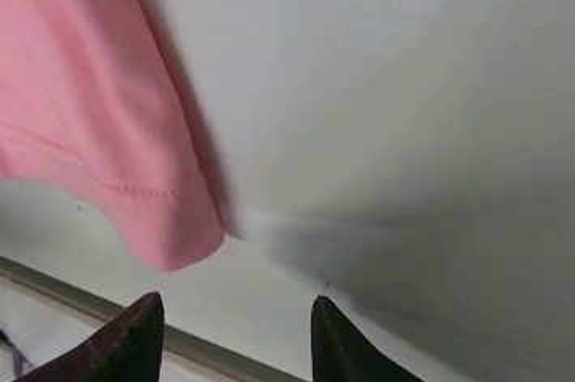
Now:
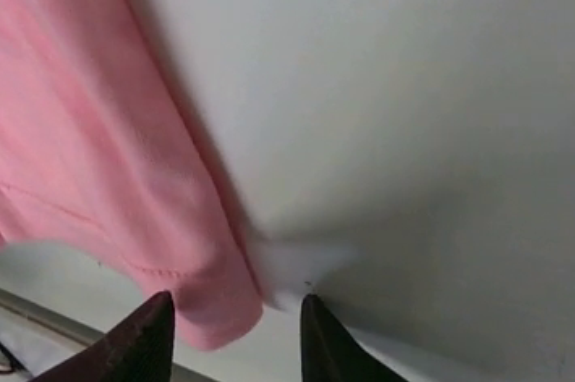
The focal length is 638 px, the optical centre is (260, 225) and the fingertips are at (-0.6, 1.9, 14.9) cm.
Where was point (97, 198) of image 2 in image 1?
[73, 118]
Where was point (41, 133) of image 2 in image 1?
[24, 56]
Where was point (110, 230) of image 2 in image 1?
[84, 152]
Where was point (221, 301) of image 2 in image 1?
[179, 218]
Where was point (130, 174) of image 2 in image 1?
[101, 85]
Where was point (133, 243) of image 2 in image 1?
[102, 160]
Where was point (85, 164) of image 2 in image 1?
[62, 83]
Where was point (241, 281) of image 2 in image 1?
[202, 201]
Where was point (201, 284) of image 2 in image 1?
[163, 199]
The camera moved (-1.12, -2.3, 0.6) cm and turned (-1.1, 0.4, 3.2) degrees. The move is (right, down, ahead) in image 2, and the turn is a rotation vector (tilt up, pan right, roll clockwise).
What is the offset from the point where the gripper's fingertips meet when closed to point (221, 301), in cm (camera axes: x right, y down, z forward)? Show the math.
Match in image 1: (179, 218)
Lens distortion: small
Without the rotation = (179, 218) rotated by (1.1, -0.4, -3.2) degrees = (174, 210)
Parallax in y = 210 - 301 = -91 px
Pixels from centre = 210 - 225 = -15 px
Depth = (focal length * move down - pixels from centre * move ahead) / parallax = (638 * (-2.3) - (-15) * 0.6) / (-91) = (-1467.4 - (-9)) / (-91) = -1458.4 / (-91) = 16.0 cm
Right of the camera = (x - centre x) * depth / focal length = (221 - 260) * 16.0 / 638 = -1.0 cm
Down from the camera = (y - centre y) * depth / focal length = (301 - 225) * 16.0 / 638 = 1.9 cm
From the fingertips = (right, down, depth) - fingertips = (-1.0, 1.9, 16.0) - (-0.6, 1.9, 14.9) = (-0.4, 0.0, 1.1) cm
Would closing now pinch that exact spot? maybe
